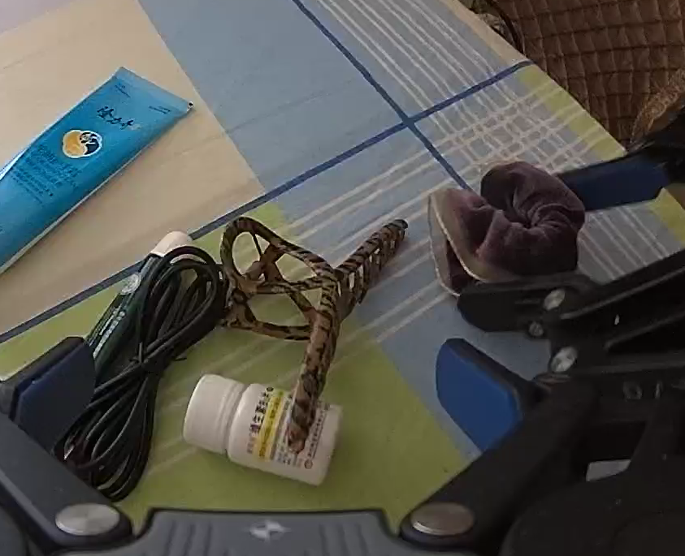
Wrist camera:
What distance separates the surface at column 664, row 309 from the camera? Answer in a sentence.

From where the picture was taken, the surface at column 664, row 309 is about 5.5 inches away.

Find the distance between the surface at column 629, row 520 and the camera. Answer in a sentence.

Measured from the camera, the surface at column 629, row 520 is 2.4 inches away.

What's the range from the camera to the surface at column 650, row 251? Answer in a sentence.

The camera's distance to the surface at column 650, row 251 comes out to 9.8 inches.

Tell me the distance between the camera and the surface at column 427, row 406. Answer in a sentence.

Looking through the camera, the surface at column 427, row 406 is about 8.3 inches away.

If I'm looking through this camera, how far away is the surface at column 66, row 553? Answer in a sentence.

Looking through the camera, the surface at column 66, row 553 is about 2.2 inches away.

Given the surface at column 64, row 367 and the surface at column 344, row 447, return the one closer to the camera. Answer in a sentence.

Measured from the camera, the closer of the surface at column 64, row 367 and the surface at column 344, row 447 is the surface at column 64, row 367.

